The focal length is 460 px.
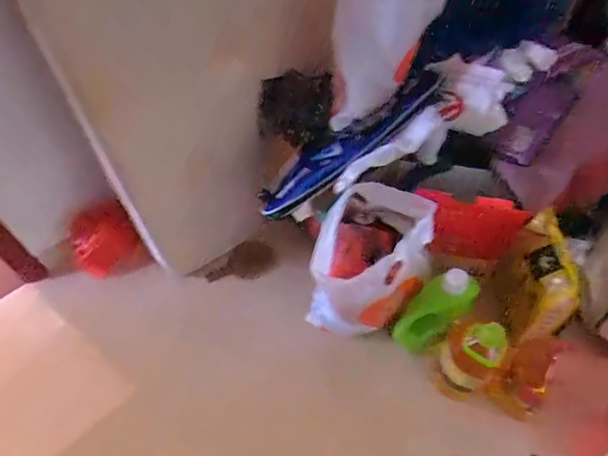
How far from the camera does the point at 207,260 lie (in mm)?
1596

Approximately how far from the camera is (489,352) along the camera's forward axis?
47.98 inches

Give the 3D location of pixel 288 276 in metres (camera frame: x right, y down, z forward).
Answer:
(-0.055, 0.166, 1.579)

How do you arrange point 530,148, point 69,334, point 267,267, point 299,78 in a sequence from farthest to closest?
point 69,334 > point 267,267 > point 530,148 > point 299,78

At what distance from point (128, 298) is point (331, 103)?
1000 mm

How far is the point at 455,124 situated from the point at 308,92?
530 mm

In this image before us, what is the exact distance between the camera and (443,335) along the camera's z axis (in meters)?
1.324

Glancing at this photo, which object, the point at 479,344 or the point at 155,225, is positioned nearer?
the point at 479,344

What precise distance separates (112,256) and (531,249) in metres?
1.299

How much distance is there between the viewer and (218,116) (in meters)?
1.274

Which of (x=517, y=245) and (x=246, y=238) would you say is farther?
(x=246, y=238)

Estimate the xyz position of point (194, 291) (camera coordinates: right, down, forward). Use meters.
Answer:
(-0.394, 0.228, 1.661)

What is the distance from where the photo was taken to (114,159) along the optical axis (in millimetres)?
1271

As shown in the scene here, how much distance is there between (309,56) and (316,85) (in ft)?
0.265

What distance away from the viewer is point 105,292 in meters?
1.650

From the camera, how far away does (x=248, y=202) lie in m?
1.422

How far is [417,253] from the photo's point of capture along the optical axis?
3.941 feet

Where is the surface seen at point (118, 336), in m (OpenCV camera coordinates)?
(-0.712, 0.417, 1.776)

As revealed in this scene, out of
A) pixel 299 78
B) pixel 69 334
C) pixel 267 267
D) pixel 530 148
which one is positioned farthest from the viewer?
pixel 69 334

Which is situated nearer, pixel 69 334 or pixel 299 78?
pixel 299 78

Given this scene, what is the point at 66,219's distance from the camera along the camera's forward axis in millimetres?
1429

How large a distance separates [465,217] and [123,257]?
109.2 centimetres

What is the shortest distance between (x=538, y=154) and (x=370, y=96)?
563mm
